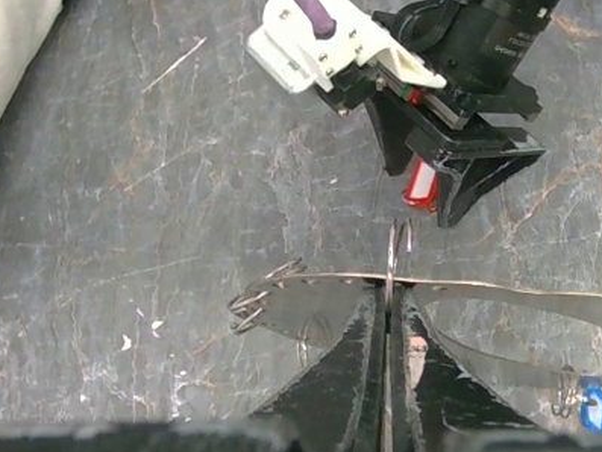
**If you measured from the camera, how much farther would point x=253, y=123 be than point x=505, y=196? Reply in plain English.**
The additional distance from the camera to point x=253, y=123, beyond point x=505, y=196, is 0.095 m.

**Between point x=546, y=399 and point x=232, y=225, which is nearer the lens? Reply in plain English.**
Weighing point x=232, y=225 against point x=546, y=399 for camera distance, the nearer is point x=546, y=399.

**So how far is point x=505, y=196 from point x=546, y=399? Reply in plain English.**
Point x=505, y=196 and point x=546, y=399 sit about 0.131 m from each other.

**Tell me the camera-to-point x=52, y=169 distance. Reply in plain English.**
The distance from the camera to point x=52, y=169 is 0.566 m.

